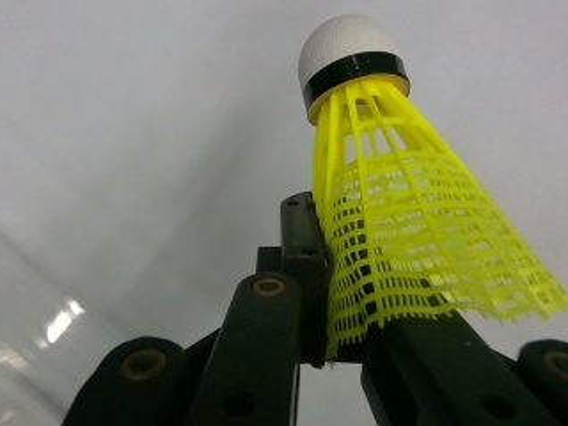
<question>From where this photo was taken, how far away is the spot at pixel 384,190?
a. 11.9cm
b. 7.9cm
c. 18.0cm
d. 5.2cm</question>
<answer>b</answer>
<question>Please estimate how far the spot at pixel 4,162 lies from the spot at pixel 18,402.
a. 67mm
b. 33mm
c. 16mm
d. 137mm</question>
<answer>d</answer>
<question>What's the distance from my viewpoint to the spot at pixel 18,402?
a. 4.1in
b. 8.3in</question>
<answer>b</answer>
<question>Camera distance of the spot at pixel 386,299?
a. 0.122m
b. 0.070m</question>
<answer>b</answer>
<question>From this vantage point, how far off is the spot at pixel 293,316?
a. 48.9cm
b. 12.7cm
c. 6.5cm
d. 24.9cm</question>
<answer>c</answer>
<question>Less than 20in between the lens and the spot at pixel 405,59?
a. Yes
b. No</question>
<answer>a</answer>
